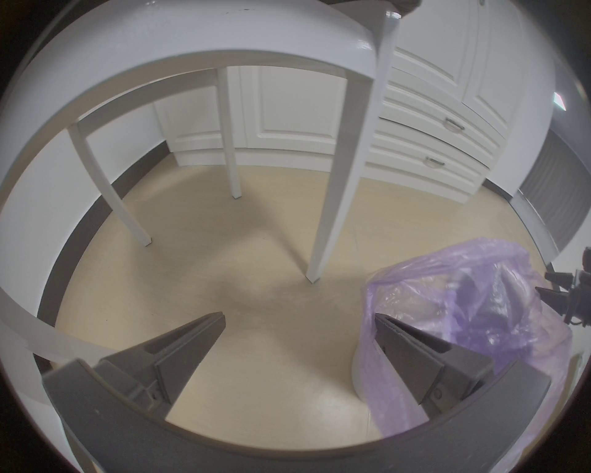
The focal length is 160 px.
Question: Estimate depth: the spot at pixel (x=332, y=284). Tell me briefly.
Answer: The spot at pixel (x=332, y=284) sits 0.347 m from the camera.

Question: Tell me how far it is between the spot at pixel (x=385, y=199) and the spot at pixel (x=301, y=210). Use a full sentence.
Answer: The estimated distance from the spot at pixel (x=301, y=210) to the spot at pixel (x=385, y=199) is 0.350 m.

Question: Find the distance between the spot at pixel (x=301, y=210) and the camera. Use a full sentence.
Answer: Measured from the camera, the spot at pixel (x=301, y=210) is 0.495 m away.

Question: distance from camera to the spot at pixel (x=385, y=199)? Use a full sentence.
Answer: Along the camera's viewing axis, the spot at pixel (x=385, y=199) is 0.569 m out.

